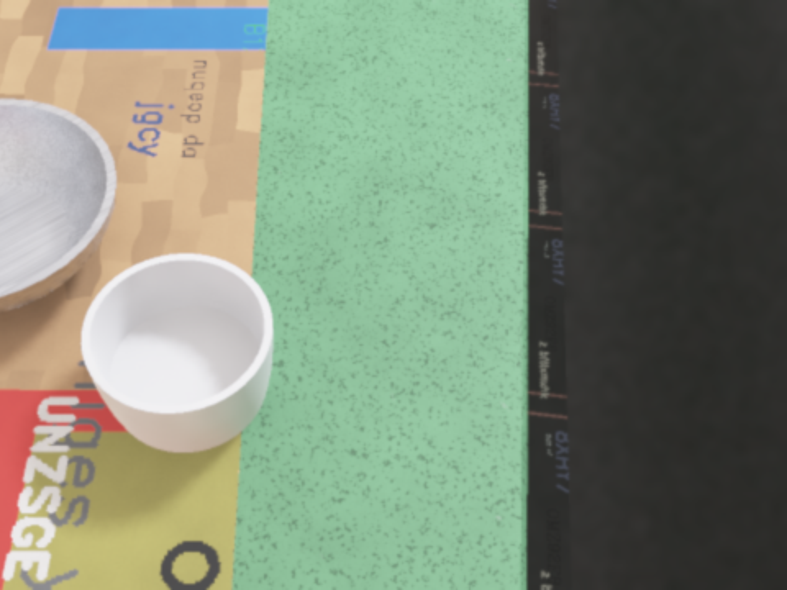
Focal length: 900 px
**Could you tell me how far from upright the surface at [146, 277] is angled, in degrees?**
2

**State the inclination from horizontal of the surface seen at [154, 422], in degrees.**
88

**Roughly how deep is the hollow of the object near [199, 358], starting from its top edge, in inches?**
0.9

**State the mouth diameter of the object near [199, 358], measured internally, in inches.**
2.1

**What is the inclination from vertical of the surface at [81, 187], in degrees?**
44

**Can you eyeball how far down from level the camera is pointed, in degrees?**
54

